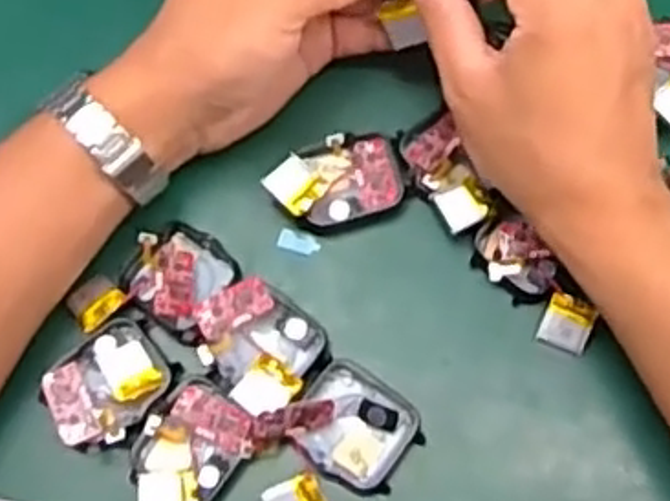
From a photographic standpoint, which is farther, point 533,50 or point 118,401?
point 118,401

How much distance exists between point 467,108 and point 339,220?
0.077 m

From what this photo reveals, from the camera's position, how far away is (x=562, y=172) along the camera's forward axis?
36.8 cm

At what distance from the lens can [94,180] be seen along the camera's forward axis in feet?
1.312

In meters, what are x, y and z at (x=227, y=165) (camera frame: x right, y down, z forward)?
(-0.044, -0.036, 0.446)

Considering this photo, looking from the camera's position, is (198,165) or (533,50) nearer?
(533,50)

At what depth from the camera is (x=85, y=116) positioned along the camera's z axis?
39.9cm

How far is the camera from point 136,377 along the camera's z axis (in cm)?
41.6

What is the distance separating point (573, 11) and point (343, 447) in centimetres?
18.2

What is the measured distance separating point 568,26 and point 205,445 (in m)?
0.202

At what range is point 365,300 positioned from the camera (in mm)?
434

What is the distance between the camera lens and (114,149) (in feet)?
1.313

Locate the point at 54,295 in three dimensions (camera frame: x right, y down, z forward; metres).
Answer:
(-0.106, 0.016, 0.414)

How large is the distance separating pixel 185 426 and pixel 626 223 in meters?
0.179

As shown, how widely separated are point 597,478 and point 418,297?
9.7 cm

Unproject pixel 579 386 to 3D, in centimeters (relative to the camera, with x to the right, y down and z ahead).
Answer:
(9.4, 5.2, 41.7)

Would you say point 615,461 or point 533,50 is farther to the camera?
point 615,461

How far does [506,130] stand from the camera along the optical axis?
1.232ft

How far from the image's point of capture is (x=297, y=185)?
43.1cm

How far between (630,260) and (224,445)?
0.164m

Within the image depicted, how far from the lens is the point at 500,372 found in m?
0.422

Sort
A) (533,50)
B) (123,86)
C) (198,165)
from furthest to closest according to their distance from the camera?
(198,165), (123,86), (533,50)

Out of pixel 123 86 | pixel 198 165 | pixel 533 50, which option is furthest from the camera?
pixel 198 165
